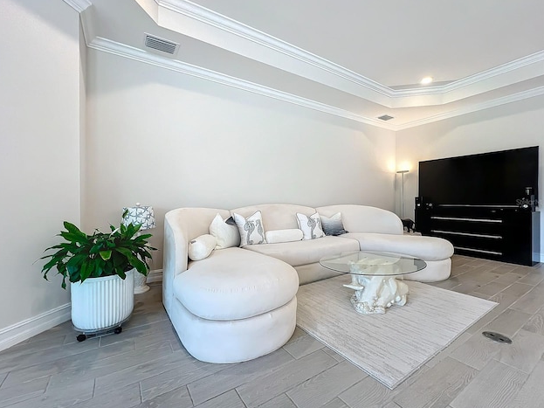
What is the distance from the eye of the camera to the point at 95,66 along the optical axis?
8.26ft

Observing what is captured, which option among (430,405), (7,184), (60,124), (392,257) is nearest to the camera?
(430,405)

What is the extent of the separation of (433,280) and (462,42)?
2.89 meters

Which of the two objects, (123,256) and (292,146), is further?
(292,146)

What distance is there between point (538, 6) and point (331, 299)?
3.52 meters

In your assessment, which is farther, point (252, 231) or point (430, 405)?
point (252, 231)

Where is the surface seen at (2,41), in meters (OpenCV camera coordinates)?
(-1.80, -1.09, 1.59)

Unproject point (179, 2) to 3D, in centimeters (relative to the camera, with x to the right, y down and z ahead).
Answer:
(-90, -195, 231)

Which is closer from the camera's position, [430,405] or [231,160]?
[430,405]

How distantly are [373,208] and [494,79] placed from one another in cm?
260

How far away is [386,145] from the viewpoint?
5.50 meters

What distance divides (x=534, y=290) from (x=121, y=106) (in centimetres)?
494

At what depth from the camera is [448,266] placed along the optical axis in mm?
2976

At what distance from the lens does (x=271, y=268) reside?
175 centimetres

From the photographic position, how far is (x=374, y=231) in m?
4.06

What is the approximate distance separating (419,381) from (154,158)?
3.08 m

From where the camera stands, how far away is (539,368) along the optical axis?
145 cm

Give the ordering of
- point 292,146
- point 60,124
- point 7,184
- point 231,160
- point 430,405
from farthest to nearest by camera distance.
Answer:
point 292,146
point 231,160
point 60,124
point 7,184
point 430,405

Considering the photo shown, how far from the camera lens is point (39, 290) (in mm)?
1809

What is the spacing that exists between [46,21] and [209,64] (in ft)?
5.05

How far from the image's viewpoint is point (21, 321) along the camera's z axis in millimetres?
1699

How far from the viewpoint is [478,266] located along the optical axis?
360 cm

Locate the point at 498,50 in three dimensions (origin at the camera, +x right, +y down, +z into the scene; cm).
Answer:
(289, -197, 311)
